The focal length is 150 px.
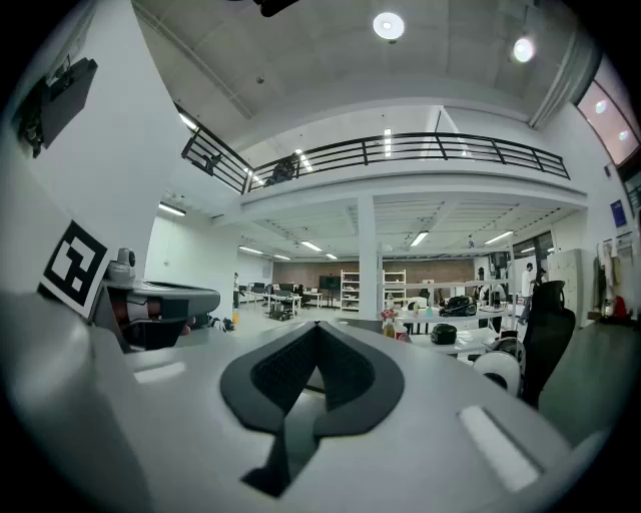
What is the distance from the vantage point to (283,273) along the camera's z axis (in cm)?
647.4

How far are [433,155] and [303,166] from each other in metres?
2.262

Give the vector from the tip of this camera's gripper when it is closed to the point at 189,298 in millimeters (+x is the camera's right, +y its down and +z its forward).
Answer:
(-129, -5, 18)

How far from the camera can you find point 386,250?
1798 mm

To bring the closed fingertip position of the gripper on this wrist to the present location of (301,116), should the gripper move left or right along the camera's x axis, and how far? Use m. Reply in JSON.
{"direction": "left", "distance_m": 0.419}

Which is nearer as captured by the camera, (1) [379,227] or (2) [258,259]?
(1) [379,227]

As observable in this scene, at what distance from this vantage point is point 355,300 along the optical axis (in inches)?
241.02

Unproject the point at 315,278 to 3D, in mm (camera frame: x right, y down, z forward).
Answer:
(-211, 1139, 6537)

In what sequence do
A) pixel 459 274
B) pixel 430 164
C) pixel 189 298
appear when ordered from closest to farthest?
1. pixel 189 298
2. pixel 430 164
3. pixel 459 274

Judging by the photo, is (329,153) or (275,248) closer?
(329,153)

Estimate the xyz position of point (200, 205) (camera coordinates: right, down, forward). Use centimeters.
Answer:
(-238.1, -91.5, 247.5)

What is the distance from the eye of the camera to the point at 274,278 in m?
6.492

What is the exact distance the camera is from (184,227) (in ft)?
8.562

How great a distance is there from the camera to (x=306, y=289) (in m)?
6.579

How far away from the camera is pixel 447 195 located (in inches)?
63.50

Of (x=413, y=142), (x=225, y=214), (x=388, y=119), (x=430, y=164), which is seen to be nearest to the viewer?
(x=430, y=164)

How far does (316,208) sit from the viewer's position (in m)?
2.325

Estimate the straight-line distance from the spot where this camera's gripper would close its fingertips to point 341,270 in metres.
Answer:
6.215

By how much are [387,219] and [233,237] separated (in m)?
4.009

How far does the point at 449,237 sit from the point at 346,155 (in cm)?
393.5

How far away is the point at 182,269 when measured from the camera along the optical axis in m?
2.546

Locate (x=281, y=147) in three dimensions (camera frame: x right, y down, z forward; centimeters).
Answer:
(-141.8, -380.6, 480.2)

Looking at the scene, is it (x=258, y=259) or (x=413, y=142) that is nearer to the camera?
(x=413, y=142)

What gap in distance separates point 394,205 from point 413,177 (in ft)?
2.614

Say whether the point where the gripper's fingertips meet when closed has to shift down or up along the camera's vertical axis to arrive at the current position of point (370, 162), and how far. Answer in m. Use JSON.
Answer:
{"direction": "up", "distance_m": 1.485}

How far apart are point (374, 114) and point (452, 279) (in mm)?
6396

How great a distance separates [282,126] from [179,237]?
3.397 meters
